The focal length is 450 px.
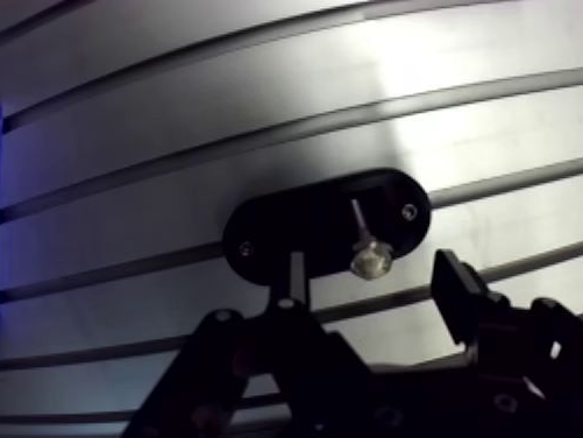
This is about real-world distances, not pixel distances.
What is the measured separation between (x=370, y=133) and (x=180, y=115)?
9.4 cm

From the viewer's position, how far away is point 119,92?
8.28 inches

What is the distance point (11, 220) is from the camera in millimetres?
231

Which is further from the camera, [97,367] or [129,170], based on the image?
[97,367]

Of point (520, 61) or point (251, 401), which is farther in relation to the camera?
point (251, 401)

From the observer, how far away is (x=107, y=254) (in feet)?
0.77

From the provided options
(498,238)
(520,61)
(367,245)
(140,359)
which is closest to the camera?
(367,245)

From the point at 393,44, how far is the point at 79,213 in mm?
187

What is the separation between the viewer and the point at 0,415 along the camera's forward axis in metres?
0.27

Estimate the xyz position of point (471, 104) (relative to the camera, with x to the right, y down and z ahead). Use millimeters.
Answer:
(91, -58, 207)

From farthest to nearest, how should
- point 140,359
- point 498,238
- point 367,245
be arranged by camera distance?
point 140,359, point 498,238, point 367,245

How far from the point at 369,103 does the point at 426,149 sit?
3.7 cm

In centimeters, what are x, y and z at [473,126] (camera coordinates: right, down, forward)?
(9.2, -4.7, 21.0)

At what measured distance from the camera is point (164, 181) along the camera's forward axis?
0.22 meters

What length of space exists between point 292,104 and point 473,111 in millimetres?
91

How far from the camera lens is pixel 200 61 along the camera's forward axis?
0.21 m

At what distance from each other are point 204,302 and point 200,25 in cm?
14.5

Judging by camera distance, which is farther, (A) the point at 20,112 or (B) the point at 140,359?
(B) the point at 140,359

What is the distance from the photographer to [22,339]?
0.826 feet

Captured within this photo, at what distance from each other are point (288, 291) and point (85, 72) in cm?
15.9

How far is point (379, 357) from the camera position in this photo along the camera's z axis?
0.803 ft

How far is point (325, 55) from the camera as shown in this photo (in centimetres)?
20.3

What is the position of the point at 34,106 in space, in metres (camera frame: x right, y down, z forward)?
(-0.144, -0.063, 0.215)
